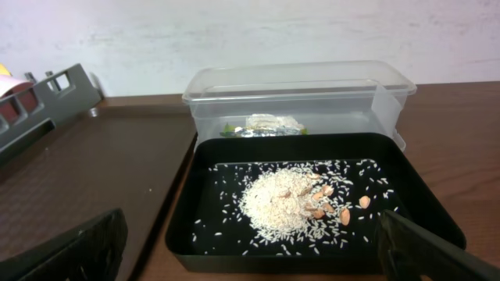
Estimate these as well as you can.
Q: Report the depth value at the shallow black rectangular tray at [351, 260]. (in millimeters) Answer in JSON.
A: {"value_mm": 218}
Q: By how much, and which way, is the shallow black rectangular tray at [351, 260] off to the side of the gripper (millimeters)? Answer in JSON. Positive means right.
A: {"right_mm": 90}
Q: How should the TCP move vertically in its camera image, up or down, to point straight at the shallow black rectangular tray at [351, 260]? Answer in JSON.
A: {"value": "down"}
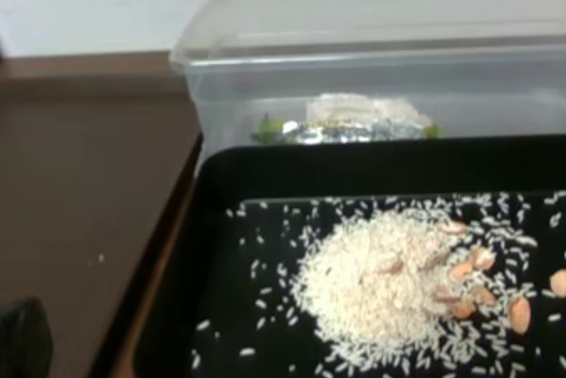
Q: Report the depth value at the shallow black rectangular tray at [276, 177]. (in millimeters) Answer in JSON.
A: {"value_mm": 380}
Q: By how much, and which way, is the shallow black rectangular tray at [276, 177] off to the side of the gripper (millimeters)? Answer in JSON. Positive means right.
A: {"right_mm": -26}
